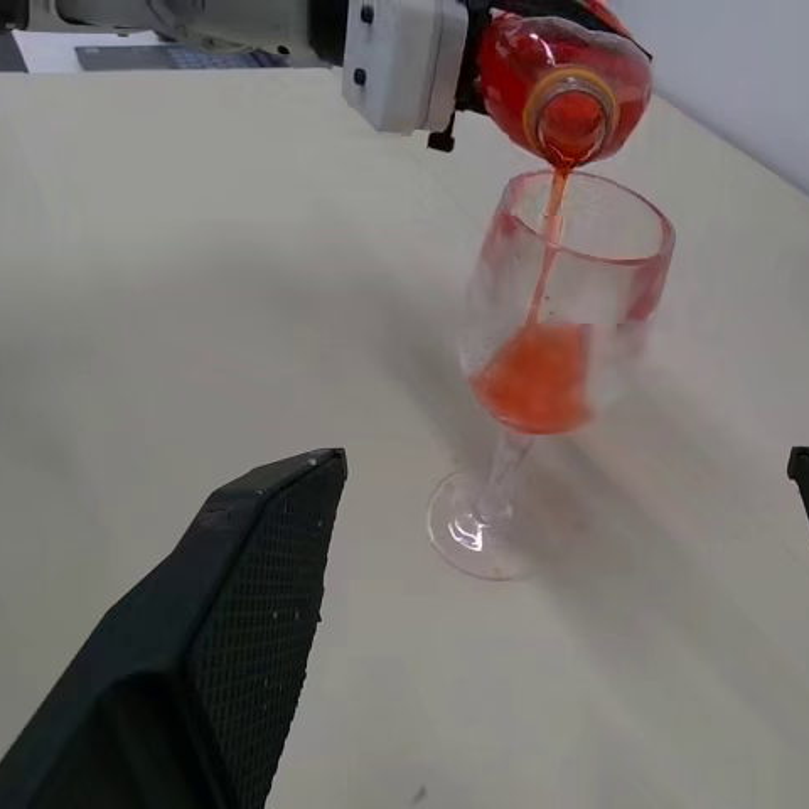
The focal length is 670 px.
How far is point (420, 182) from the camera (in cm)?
55.3
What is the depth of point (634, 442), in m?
0.391
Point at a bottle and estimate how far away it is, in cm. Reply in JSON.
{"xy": [563, 85], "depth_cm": 21.4}
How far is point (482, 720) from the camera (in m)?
0.264
